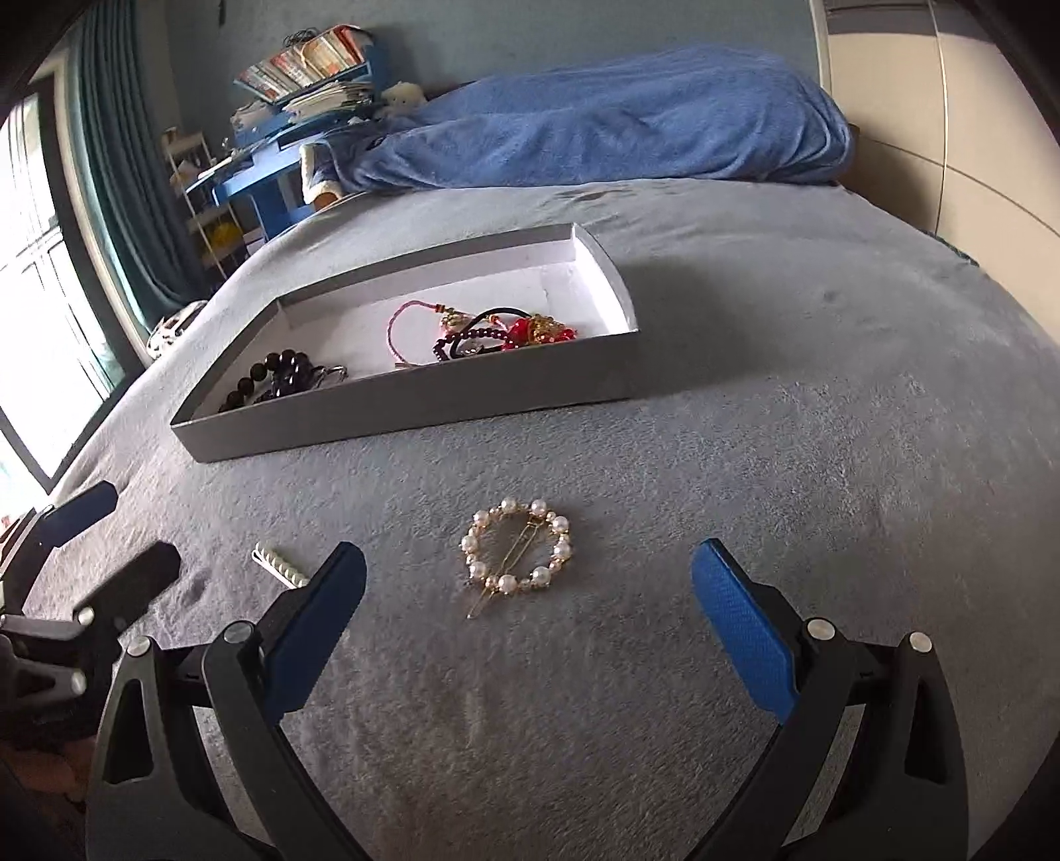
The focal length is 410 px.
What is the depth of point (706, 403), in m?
0.185
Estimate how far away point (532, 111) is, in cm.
82.5
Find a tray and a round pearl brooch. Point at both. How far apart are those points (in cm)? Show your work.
Tray: at (554, 270), depth ≈ 31.5 cm
Round pearl brooch: at (498, 581), depth ≈ 13.1 cm
Gap across the image ≈ 18.7 cm
Depth gap = 31.5 - 13.1 = 18.4 cm
Total distance = √(gap across the image² + depth gap²) = √(18.7² + 18.4²) = 26.2 cm
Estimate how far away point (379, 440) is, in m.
0.202
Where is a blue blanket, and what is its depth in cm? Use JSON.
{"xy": [712, 112], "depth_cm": 61.4}
